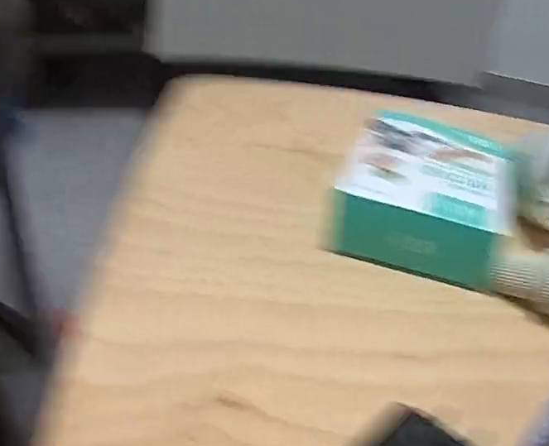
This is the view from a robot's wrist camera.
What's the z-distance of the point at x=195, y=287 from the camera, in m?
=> ~0.238m
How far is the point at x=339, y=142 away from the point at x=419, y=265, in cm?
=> ~12.8cm
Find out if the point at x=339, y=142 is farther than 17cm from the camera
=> yes
